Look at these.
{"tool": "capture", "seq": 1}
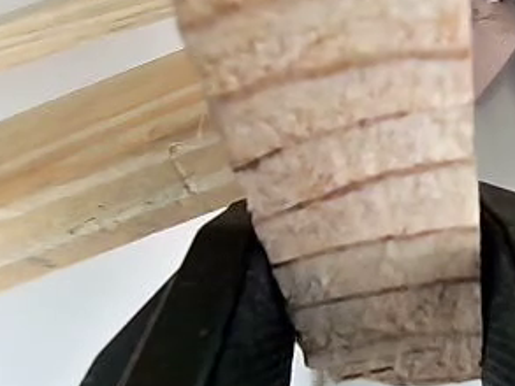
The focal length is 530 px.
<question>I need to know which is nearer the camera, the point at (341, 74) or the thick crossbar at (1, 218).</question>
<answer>The point at (341, 74).</answer>
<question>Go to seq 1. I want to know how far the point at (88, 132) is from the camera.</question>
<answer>~11.9 centimetres.</answer>
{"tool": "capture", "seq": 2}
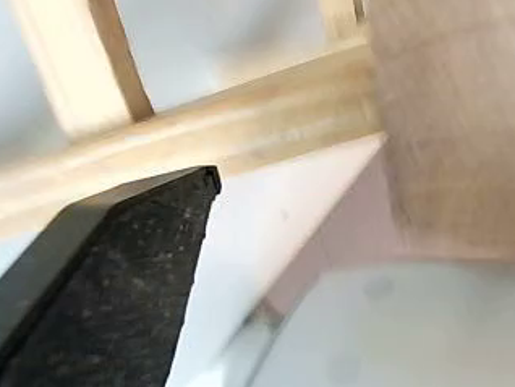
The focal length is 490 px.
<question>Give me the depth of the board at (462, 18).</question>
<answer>~7.5 centimetres.</answer>
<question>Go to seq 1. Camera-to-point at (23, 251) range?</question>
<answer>~11.6 centimetres.</answer>
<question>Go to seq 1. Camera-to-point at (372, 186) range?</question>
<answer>~6.8 centimetres.</answer>
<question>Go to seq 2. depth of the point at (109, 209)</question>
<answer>~7.6 centimetres.</answer>
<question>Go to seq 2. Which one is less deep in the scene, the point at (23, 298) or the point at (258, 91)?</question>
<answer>The point at (23, 298).</answer>
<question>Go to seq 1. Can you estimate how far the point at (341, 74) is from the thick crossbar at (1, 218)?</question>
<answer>~8.1 centimetres.</answer>
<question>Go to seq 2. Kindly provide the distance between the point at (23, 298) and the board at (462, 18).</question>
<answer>~7.3 centimetres.</answer>
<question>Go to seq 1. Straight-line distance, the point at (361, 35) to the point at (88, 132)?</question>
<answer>~7.4 centimetres.</answer>
